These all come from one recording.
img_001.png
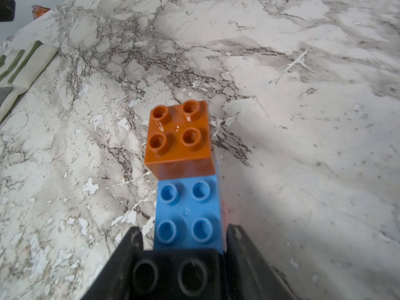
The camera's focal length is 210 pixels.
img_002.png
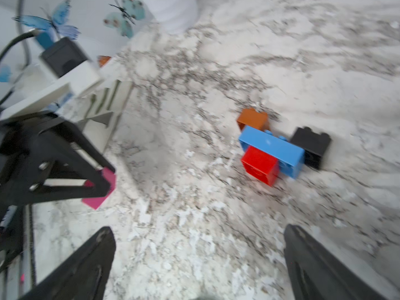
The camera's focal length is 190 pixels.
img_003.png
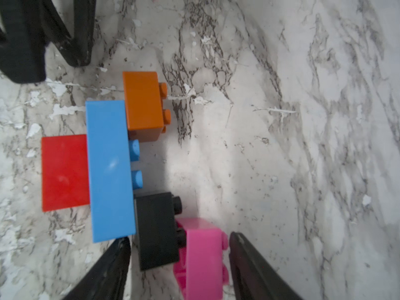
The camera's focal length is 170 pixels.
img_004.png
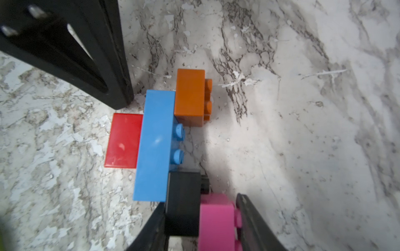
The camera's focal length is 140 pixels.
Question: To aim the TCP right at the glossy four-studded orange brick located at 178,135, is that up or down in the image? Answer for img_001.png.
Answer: Up

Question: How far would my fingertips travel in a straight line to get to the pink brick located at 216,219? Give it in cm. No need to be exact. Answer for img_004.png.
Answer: 2 cm

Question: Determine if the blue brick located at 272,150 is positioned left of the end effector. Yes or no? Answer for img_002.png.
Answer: No

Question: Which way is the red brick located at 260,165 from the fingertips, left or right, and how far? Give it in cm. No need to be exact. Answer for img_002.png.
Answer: 6 cm to the right

